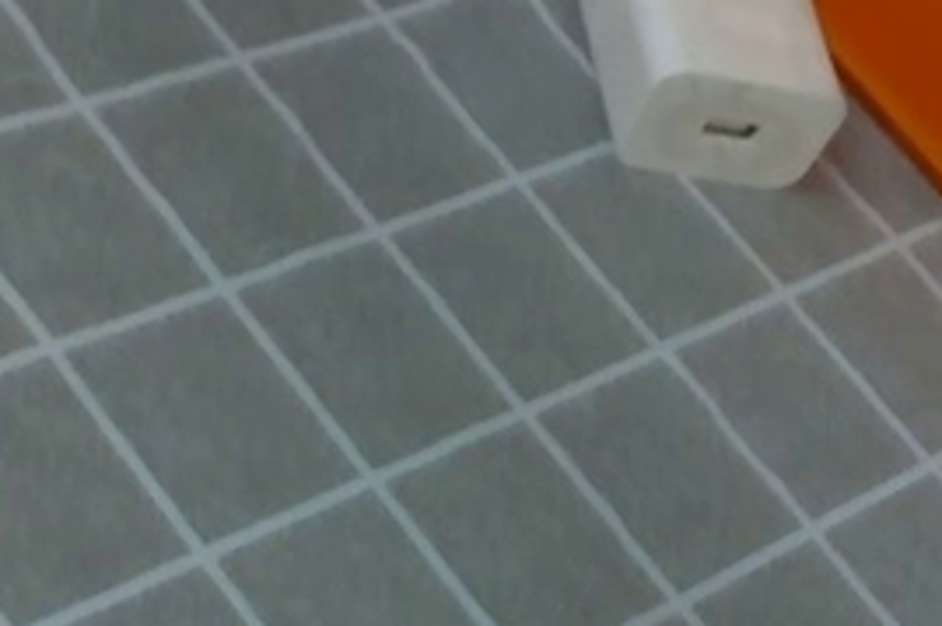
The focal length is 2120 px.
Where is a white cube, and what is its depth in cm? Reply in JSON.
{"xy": [705, 40], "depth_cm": 45.3}
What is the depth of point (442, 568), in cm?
38.3
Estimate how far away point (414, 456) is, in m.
0.395
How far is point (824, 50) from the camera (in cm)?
46.5
